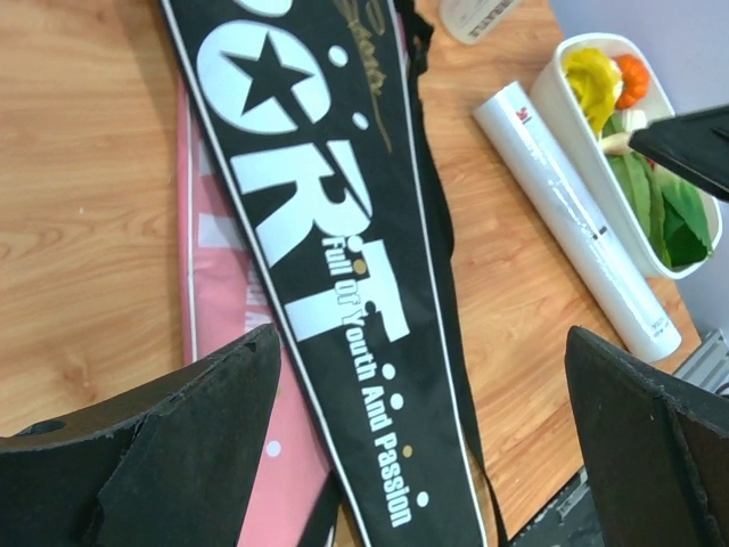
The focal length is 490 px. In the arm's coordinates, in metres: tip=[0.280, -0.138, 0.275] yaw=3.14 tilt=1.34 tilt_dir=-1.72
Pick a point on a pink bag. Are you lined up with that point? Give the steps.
Pink bag: pixel (224, 302)
Spot straight below the gripper: (223, 423)
Error right in the picture ≈ -0.018 m
Error up in the picture ≈ 0.080 m
Picture right, in the arm's axes = (cos(yaw), sin(yaw)) = (cos(3.14), sin(3.14)) = (-1.000, 0.002)
Picture up, in the arm's axes = (-sin(yaw), cos(yaw)) = (-0.002, -1.000)
Move = error right * picture right + error up * picture up = -0.018 * (-1.000, 0.002) + 0.080 * (-0.002, -1.000) = (0.018, -0.080) m
Goal = tip + move = (0.280, -0.138) + (0.018, -0.080) = (0.298, -0.218) m
Length of the move = sqrt(0.018^2 + (-0.080)^2) = 0.082 m
Lined up (within 0.02 m)? 0.082 >= 0.02, so no
